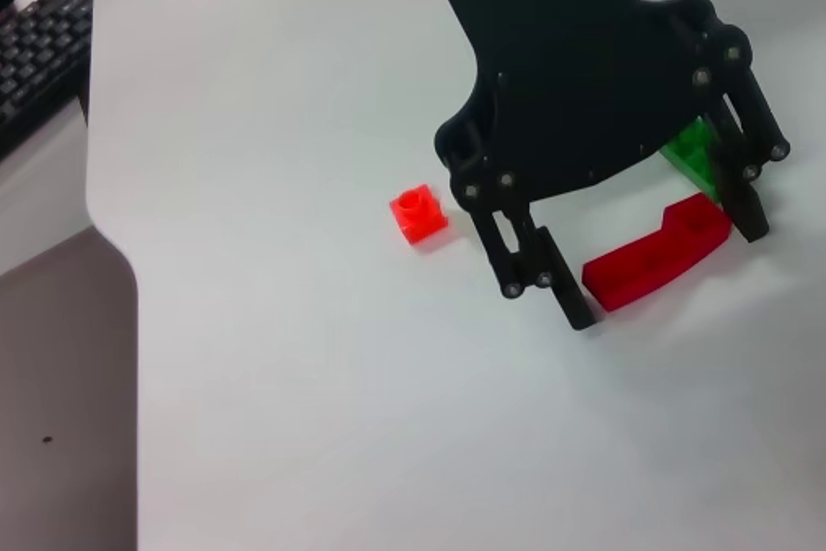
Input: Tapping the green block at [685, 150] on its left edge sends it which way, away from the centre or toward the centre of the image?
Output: Away from the centre.
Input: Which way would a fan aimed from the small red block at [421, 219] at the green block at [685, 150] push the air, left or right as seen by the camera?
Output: Right.
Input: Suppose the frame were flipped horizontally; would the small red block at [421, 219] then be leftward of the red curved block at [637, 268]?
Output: No.
